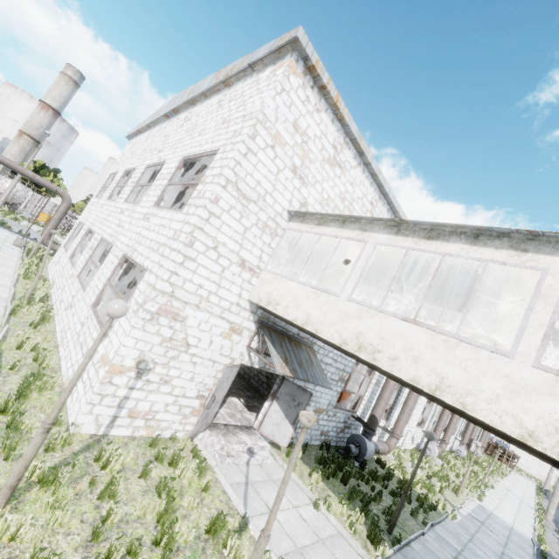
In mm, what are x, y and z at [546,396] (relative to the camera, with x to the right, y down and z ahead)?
(3567, 1570, 3736)

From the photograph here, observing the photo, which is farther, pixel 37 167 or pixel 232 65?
pixel 37 167

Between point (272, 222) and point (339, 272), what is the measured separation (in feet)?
13.2

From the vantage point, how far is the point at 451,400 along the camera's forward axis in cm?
436

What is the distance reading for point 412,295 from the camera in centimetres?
898

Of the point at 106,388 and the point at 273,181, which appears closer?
the point at 106,388

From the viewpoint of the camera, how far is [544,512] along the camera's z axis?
2512 centimetres

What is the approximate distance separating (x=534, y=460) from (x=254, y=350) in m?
78.0

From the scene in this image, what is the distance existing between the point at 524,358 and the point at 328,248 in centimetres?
698

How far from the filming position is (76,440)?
6.14 m

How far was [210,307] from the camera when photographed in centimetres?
780

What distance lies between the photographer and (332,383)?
1281cm

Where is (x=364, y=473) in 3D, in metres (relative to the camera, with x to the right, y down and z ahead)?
(3.90, 8.90, 12.80)

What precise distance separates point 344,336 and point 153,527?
504cm

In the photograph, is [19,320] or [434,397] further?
[19,320]

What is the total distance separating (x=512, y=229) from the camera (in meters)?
4.60

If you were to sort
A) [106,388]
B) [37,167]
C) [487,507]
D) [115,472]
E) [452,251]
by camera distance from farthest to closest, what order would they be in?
[37,167] → [487,507] → [106,388] → [115,472] → [452,251]

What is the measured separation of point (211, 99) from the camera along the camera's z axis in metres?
11.0

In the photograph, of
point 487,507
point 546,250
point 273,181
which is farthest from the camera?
point 487,507

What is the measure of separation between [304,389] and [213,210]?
7.21 metres

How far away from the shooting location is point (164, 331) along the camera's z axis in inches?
279

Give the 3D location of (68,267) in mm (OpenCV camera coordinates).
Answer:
(-11090, -620, 14695)

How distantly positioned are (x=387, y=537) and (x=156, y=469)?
760cm
